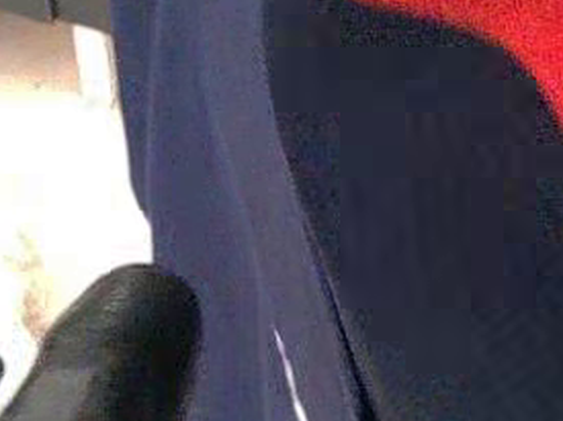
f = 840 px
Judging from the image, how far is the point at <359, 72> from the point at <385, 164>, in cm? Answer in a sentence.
The point at <359, 72> and the point at <385, 164> are 0.8 cm apart.

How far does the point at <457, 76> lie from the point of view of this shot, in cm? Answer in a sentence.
The camera sees the point at <457, 76> at a depth of 6.4 cm.

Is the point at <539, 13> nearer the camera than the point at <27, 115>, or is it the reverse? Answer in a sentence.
Weighing the point at <539, 13> against the point at <27, 115> for camera distance, the nearer is the point at <539, 13>.

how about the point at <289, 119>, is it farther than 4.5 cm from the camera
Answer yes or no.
Yes

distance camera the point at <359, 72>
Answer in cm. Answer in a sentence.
The range from the camera to the point at <359, 72> is 6.9 cm.

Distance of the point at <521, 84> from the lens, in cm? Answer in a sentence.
The camera's distance to the point at <521, 84> comes out to 6.0 cm.

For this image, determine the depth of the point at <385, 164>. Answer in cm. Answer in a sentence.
Seen from the camera, the point at <385, 164> lies at a depth of 7.0 cm.

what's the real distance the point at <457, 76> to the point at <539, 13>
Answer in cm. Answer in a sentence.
The 3D distance between the point at <457, 76> and the point at <539, 13> comes to 0.8 cm.

